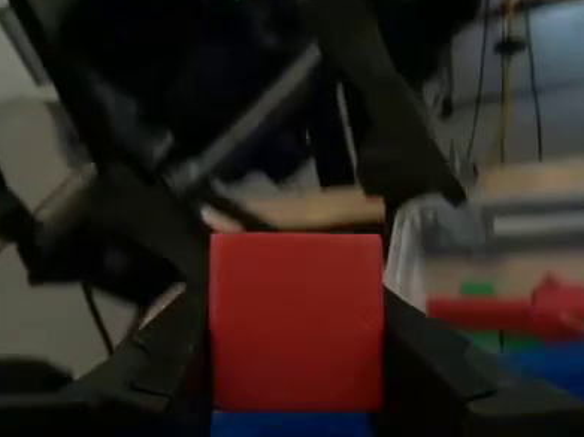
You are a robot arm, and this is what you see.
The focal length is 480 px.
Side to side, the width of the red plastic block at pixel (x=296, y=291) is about 30 millimeters.
